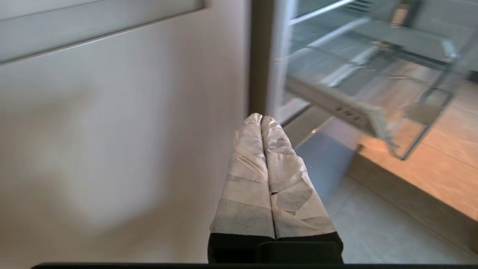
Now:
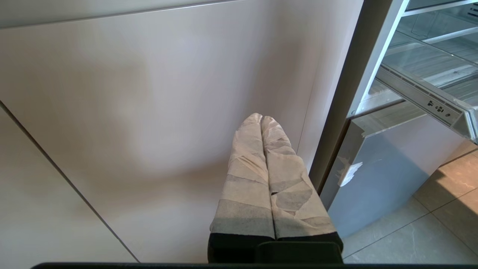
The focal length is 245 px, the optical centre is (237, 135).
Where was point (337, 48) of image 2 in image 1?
[232, 71]
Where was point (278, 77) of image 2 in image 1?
[170, 122]
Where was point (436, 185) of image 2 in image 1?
[359, 157]
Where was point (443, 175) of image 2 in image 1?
[362, 146]
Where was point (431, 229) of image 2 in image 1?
[364, 199]
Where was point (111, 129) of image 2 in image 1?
out of view
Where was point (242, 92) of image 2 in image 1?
[126, 152]
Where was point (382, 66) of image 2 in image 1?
[286, 76]
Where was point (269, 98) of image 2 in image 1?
[166, 146]
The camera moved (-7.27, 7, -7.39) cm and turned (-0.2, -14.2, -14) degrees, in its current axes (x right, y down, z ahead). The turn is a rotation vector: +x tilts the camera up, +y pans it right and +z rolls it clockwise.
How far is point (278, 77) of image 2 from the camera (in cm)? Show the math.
In image 1: (170, 122)
Lens distortion: small
With the camera's turn undone = (170, 122) rotated by (0.2, 14.2, 14) degrees = (237, 114)
Shift in x = 237 - 278 = -41 px
Pixels from centre = 237 - 237 = 0 px
Depth = (focal length * move right - pixels from centre * move ahead) / shift = (245 * (-7.27) - 0 * (-7.39)) / (-41) = (-1781.15 - 0) / (-41) = -1781.15 / (-41) = 43.4 cm
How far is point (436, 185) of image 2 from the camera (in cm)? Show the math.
In image 1: (359, 157)
Lens distortion: small
With the camera's turn undone = (359, 157) rotated by (0.2, 14.2, 14) degrees = (435, 202)
Shift in y = 202 - 185 = 17 px
Pixels from centre = 202 - 135 = 67 px
Depth = (focal length * move down - pixels from centre * move ahead) / shift = (245 * 7 - 67 * (-7.39)) / 17 = (1715 - (-495.13)) / 17 = 2210.13 / 17 = 130.0 cm
